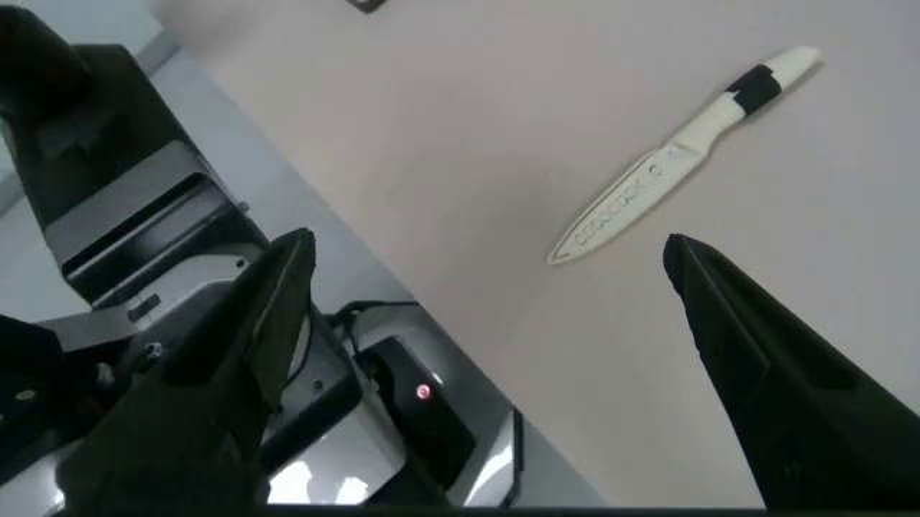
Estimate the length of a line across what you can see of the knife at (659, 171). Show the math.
Real size ≈ 21.6 cm
Endpoints: (551, 265), (802, 48)
Apparent size = √((802 - 551)² + (265 - 48)²) = 332 px
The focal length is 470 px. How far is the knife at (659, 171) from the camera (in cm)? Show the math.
Distance from the camera = focal length · real size / apparent size = 470 · 21.6 / 332 = 30.6 cm
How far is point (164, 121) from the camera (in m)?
0.471
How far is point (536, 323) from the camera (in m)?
0.299
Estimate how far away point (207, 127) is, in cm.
176.1
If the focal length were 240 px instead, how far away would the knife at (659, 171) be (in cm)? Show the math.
Distance from the camera = focal length · real size / apparent size = 240 · 21.6 / 332 = 15.6 cm
